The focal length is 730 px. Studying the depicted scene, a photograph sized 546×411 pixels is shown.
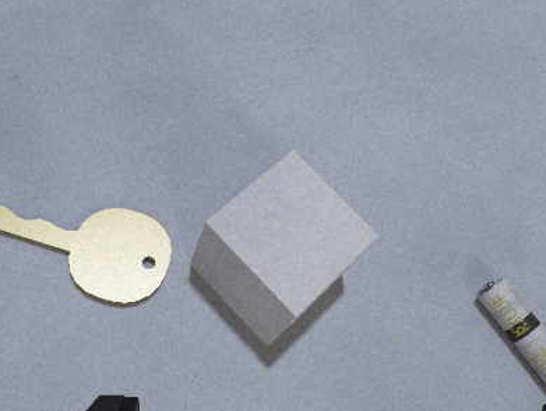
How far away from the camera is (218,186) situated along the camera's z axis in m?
0.231

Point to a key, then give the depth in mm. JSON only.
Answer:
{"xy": [98, 250], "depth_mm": 211}

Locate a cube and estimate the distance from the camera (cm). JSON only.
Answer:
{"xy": [279, 246], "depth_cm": 19.1}

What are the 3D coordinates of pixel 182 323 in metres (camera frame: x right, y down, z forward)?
(-0.026, 0.034, 0.211)

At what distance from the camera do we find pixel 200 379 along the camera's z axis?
20.6 cm

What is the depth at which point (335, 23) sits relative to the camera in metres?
0.268

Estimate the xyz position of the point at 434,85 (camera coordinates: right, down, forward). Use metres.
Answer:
(0.060, -0.044, 0.267)

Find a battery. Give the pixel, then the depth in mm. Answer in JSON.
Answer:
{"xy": [536, 344], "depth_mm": 223}

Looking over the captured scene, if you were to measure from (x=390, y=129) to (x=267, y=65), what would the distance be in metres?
0.049

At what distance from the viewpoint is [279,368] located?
0.212m

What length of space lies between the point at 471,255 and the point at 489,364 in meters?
0.036

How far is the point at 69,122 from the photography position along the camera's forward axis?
22.9cm

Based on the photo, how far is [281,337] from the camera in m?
0.216

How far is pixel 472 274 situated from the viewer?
0.238 metres

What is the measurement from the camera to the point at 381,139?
25.2 cm
